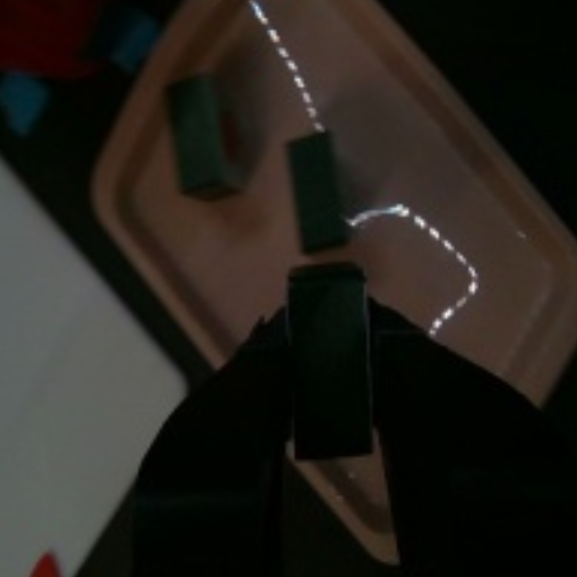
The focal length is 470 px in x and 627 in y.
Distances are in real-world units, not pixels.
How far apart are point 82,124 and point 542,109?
242 mm

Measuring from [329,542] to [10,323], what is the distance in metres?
0.196

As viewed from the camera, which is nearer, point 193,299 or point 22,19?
point 22,19

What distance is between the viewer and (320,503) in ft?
0.831

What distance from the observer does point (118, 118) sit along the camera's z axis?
25.6 cm

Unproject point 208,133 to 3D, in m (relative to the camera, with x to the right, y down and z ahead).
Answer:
(-0.037, -0.054, 0.219)

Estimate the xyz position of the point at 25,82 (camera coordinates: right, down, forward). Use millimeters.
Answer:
(-146, -86, 262)

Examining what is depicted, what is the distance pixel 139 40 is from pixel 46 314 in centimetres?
12.2

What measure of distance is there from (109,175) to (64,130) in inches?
1.55

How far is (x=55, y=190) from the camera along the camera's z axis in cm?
26.1

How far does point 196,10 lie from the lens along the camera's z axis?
23.8cm

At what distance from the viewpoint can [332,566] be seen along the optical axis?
25.5 cm

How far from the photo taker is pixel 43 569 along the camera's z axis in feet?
0.888

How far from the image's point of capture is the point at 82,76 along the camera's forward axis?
0.254m

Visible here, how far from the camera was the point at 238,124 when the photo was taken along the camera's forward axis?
9.66 inches

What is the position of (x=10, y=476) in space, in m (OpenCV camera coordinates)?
(-0.155, 0.078, 0.266)

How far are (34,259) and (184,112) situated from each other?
0.360 ft

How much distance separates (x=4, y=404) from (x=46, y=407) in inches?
0.96

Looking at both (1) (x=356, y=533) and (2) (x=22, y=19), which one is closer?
(2) (x=22, y=19)

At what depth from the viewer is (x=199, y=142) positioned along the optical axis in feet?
0.723

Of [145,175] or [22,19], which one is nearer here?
[22,19]
